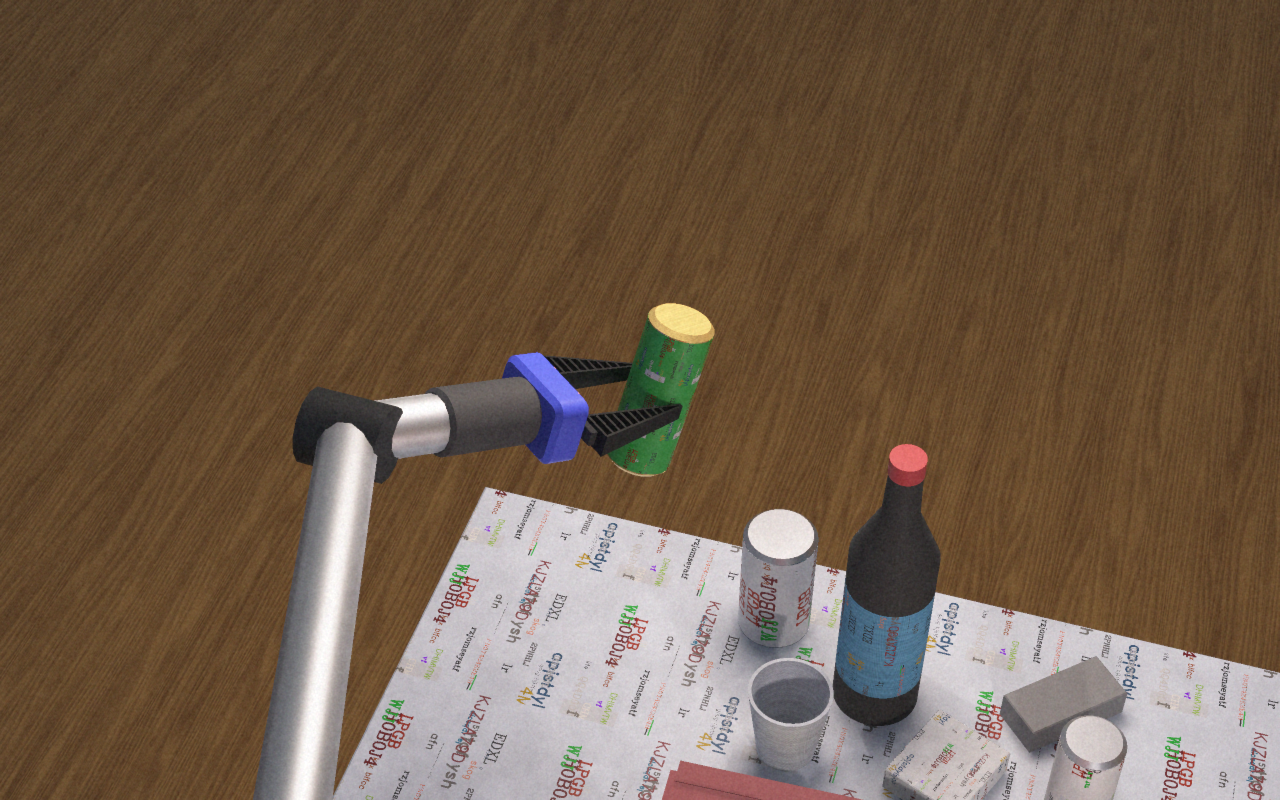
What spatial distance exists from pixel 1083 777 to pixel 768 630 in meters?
0.334

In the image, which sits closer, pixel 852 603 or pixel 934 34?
pixel 852 603

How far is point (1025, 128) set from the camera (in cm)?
397.3

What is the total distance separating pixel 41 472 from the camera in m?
3.305

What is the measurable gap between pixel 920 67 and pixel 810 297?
73.9 centimetres

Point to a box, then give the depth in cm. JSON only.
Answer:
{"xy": [946, 763], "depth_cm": 174.7}

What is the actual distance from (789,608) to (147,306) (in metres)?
2.053

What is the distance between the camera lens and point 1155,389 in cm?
346.1

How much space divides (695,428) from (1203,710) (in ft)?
5.359

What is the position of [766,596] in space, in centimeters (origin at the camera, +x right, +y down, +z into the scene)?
(11.2, 17.3, 181.6)

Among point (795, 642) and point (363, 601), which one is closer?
point (795, 642)

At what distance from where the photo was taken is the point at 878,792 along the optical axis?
5.767 feet

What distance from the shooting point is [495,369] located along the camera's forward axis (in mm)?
3483

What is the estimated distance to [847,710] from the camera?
5.938 feet

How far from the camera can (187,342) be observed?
352.5 centimetres

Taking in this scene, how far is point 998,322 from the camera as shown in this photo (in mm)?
3577

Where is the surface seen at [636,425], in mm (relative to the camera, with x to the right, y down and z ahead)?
(-3, 19, 1545)

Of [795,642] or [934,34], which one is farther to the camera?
[934,34]

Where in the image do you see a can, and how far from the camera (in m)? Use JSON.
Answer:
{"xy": [777, 577], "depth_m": 1.795}
